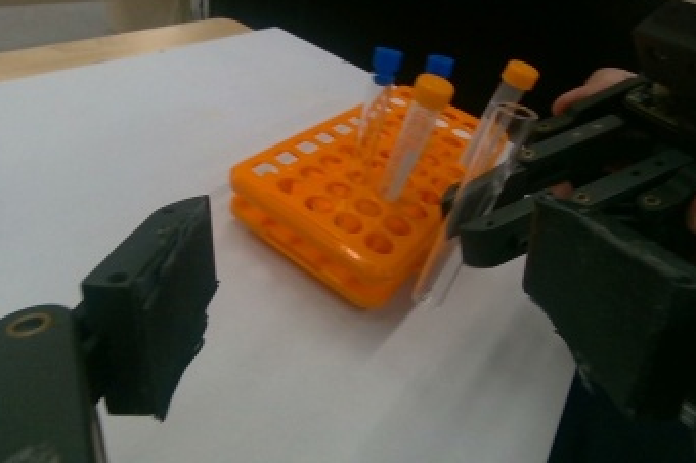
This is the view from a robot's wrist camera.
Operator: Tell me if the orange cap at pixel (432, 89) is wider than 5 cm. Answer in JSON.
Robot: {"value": false}
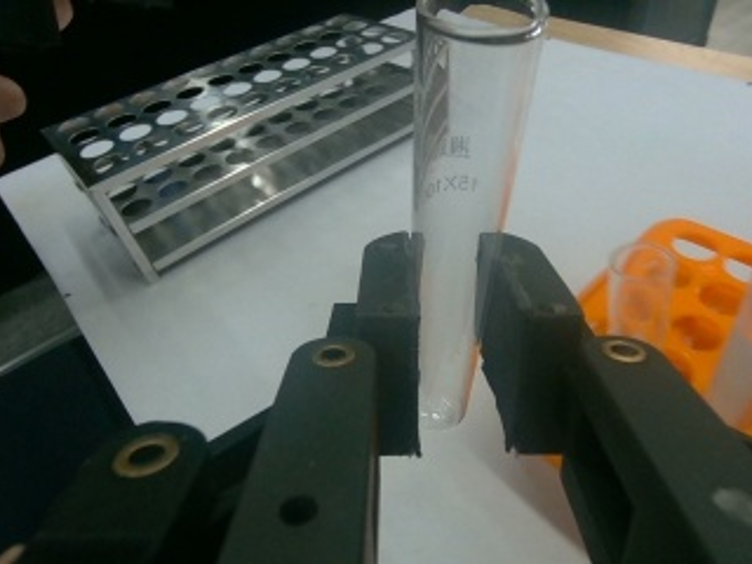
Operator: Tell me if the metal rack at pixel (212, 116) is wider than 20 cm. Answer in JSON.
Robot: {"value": false}
